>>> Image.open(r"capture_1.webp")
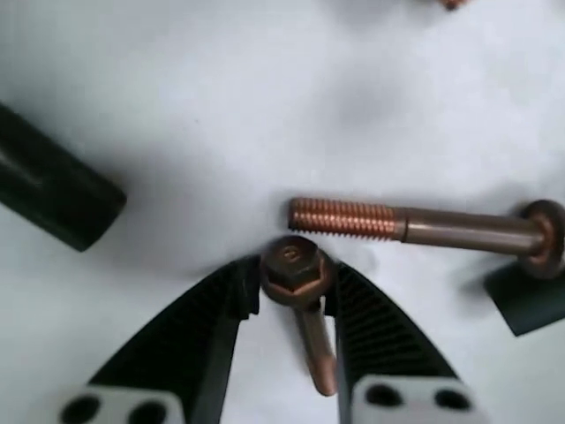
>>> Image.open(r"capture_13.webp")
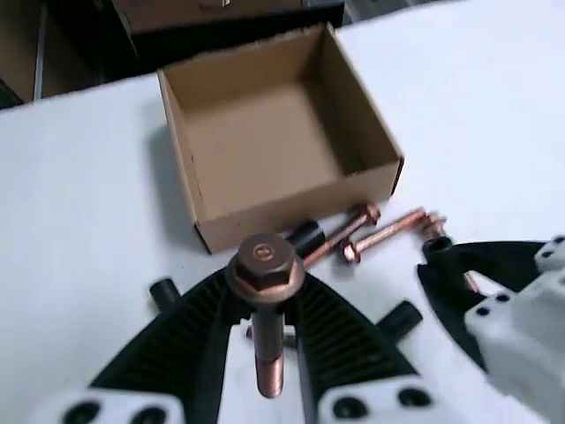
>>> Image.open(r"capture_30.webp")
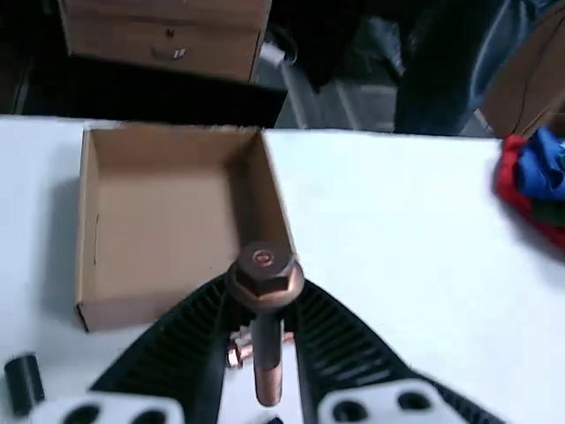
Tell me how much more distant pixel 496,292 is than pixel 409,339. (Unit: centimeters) 5.7
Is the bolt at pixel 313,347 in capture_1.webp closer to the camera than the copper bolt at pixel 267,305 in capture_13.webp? no
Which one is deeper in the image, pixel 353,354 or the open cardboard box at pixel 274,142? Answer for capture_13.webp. open cardboard box at pixel 274,142
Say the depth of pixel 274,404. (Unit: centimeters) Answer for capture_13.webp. 25.9
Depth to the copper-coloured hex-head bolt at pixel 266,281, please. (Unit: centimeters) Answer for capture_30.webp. 11.1
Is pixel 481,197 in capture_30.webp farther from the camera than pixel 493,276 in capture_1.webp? yes
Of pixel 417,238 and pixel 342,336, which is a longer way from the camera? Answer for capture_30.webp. pixel 417,238
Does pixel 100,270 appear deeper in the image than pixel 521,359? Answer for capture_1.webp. no
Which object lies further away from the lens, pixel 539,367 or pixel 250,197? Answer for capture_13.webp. pixel 250,197
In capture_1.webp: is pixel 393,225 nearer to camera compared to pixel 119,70 no
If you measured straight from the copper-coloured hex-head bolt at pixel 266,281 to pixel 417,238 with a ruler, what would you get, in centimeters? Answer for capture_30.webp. 35.4
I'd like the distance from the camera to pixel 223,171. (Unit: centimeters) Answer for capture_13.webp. 36.2
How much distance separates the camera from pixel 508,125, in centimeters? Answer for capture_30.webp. 200.5
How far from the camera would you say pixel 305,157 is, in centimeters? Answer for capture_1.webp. 11.5
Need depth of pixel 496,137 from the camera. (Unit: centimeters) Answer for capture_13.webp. 35.8
